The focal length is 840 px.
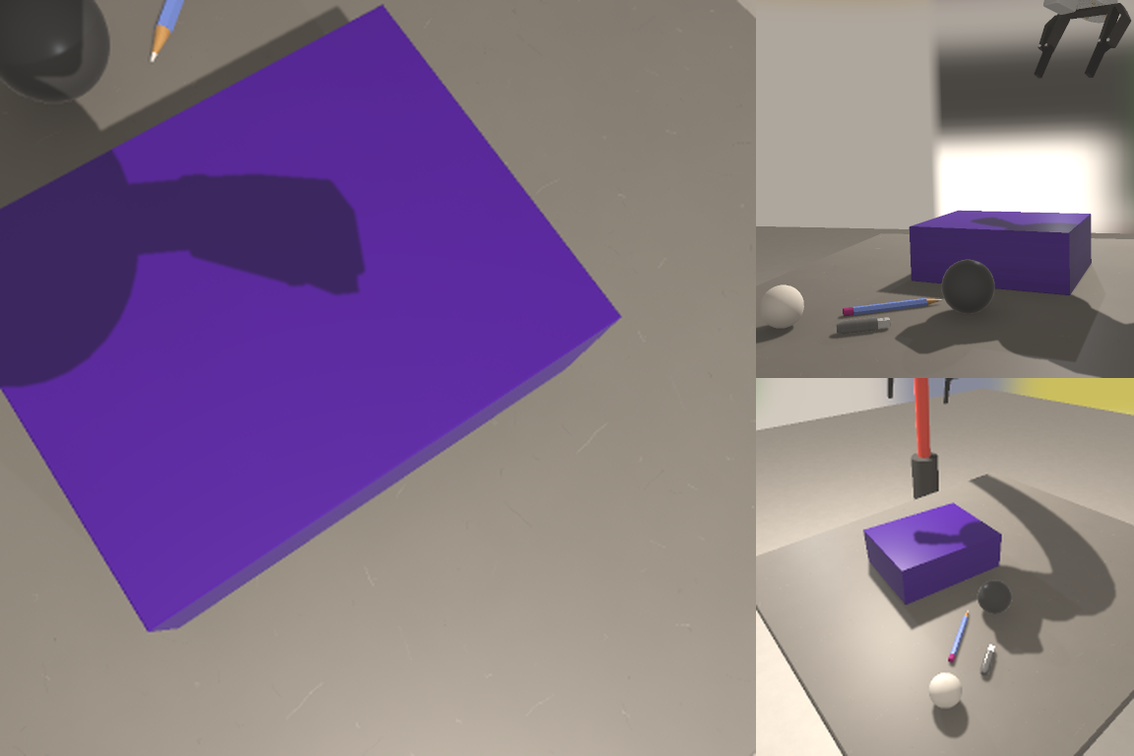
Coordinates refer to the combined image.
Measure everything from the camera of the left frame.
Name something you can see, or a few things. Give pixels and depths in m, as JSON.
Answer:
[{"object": "box", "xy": [266, 312], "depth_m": 0.313}, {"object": "ball", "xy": [43, 35], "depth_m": 0.362}]

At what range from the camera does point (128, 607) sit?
0.350m

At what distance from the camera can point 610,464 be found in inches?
15.13

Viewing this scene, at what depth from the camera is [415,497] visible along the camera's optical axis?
373 millimetres

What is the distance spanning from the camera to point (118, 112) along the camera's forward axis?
41.2cm

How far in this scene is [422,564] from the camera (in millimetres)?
365

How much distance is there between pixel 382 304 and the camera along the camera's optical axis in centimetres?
31.7

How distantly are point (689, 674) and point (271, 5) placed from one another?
1.247ft

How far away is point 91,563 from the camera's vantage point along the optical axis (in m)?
0.353

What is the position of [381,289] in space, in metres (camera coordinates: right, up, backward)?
(0.001, 0.034, -0.319)

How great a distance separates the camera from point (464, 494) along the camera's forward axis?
375 mm

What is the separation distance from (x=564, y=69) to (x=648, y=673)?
299 millimetres

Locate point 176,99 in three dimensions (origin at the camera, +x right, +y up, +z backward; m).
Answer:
(-0.099, 0.138, -0.416)
